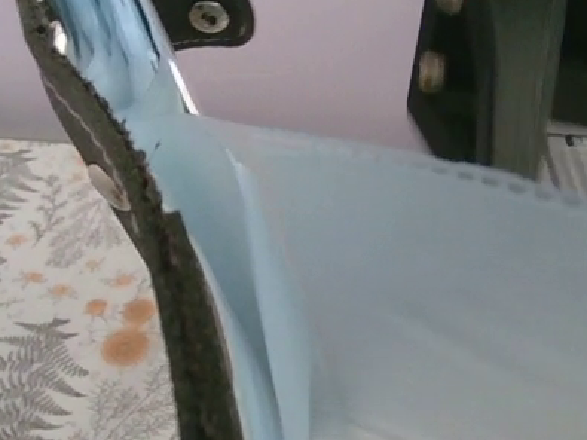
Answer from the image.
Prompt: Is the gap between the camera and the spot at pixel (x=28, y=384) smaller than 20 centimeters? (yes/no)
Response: No

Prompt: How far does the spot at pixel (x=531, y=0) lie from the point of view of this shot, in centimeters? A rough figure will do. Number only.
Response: 11

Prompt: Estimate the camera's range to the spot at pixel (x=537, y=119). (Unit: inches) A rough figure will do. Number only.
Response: 4

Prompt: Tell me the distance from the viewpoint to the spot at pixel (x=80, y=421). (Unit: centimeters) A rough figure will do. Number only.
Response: 48

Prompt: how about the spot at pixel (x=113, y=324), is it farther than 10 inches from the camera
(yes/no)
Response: Yes

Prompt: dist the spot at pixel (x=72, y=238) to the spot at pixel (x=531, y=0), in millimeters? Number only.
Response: 593

